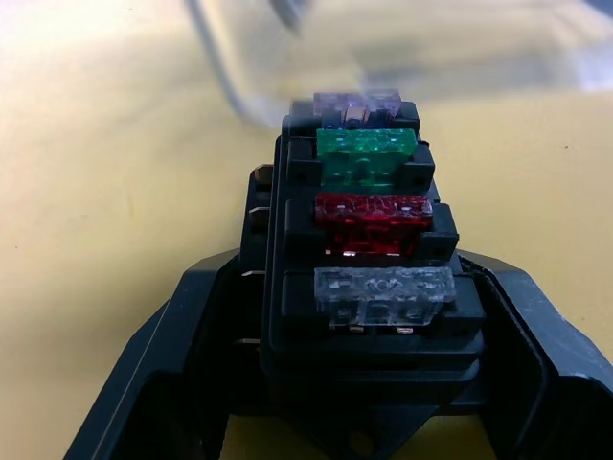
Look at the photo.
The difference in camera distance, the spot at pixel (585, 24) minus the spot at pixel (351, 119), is 73 mm.
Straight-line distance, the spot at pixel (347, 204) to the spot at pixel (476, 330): 30 mm.
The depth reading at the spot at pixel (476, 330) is 61 mm.
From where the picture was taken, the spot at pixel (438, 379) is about 64 mm away.
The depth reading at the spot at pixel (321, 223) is 66 mm.
